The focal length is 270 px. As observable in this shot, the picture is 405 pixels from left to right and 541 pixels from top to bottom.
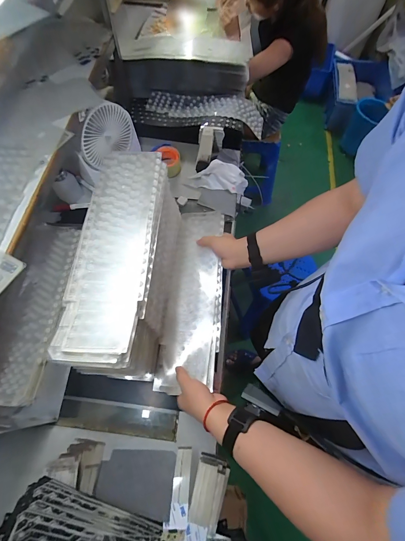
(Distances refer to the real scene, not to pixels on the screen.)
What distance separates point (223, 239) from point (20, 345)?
50.9 centimetres

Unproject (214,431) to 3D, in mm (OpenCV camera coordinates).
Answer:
(19, 258, 432)

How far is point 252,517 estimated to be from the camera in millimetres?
1240

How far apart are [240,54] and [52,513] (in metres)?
1.396

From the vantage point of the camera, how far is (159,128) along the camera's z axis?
90.2 centimetres

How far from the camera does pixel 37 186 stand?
495mm

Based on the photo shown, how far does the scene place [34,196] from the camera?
485mm

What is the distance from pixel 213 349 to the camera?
572 millimetres

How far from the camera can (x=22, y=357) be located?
582mm

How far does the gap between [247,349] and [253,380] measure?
20.4cm

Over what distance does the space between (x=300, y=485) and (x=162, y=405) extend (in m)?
0.324

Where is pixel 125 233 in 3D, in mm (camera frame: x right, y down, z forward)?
(-139, -68, 490)

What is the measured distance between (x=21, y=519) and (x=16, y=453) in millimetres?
156

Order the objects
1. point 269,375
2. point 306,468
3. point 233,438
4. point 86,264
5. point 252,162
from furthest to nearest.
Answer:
point 252,162 > point 269,375 > point 86,264 > point 233,438 > point 306,468

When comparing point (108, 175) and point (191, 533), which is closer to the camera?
point (191, 533)

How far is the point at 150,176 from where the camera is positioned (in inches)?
21.65

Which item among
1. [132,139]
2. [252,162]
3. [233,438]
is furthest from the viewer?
[252,162]

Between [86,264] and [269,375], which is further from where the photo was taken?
[269,375]

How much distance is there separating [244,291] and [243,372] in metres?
0.433

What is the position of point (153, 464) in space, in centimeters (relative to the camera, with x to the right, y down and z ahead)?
(-9.3, 37.0, 51.7)

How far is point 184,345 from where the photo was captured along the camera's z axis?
1.917ft

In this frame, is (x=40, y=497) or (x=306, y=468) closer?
(x=306, y=468)

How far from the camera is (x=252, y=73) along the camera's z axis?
115.2cm
